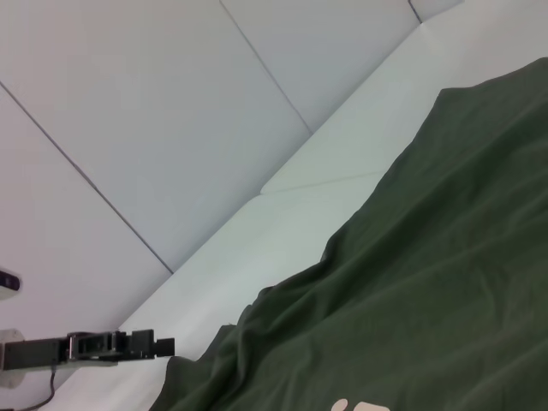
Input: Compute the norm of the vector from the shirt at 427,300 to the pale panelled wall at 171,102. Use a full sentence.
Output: As the crow flies, the shirt at 427,300 to the pale panelled wall at 171,102 is 0.628m.
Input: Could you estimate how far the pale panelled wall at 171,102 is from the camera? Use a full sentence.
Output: The camera sees the pale panelled wall at 171,102 at a depth of 0.881m.
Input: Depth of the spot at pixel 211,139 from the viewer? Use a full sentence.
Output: The photo places the spot at pixel 211,139 at a depth of 0.918m.
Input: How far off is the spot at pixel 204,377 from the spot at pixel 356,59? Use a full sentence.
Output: The straight-line distance between the spot at pixel 356,59 and the spot at pixel 204,377 is 0.787m.
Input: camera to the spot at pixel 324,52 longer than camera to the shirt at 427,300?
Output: yes
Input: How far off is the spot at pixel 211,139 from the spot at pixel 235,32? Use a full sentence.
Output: Going straight from the spot at pixel 235,32 to the spot at pixel 211,139 covers 0.200m.
